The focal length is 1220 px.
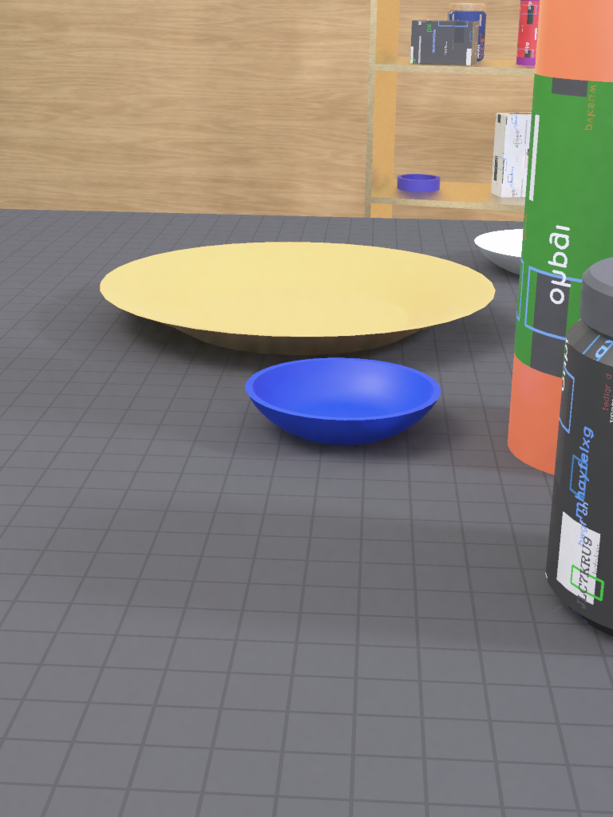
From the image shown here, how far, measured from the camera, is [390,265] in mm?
749

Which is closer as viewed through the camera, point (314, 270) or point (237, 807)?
point (237, 807)

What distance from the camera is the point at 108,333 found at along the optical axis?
0.658 metres

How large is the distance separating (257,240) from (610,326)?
580 millimetres

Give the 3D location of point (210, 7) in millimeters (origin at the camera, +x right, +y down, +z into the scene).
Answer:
(-253, -1055, 3201)

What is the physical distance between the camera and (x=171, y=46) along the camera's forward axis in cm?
326.1

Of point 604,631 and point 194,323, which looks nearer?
point 604,631

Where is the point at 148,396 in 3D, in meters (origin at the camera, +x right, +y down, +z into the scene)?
(-0.073, -0.005, 0.560)

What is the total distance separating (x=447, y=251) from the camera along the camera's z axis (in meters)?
0.866

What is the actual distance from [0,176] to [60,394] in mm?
3115

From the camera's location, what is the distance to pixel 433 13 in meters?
3.068

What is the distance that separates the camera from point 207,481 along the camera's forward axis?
46.7cm

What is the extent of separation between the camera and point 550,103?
44.4 centimetres

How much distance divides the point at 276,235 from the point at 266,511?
0.498 metres

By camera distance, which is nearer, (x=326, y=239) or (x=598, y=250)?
(x=598, y=250)

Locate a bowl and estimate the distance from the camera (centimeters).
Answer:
(342, 398), 54.6 centimeters

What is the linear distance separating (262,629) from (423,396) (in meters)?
0.187

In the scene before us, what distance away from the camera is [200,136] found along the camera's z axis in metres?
3.320
